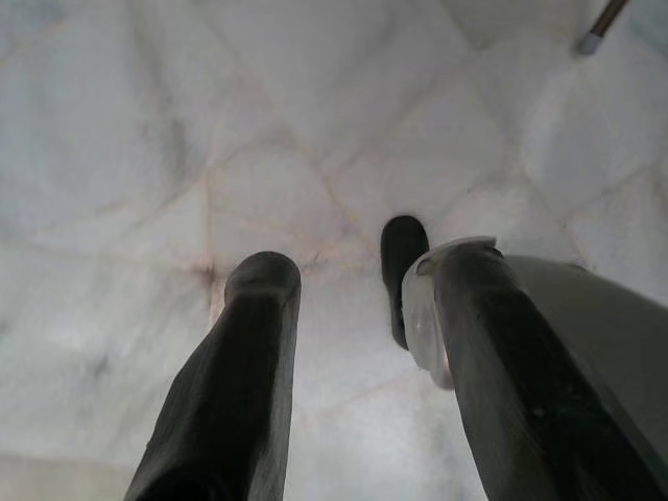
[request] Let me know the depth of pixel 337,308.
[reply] 23.5 inches.
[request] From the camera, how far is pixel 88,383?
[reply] 24.2 inches.
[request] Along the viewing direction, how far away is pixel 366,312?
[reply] 23.5 inches.
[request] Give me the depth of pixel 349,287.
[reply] 23.5 inches.
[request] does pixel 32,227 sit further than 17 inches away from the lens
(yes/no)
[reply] Yes.
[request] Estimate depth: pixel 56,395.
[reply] 24.2 inches.
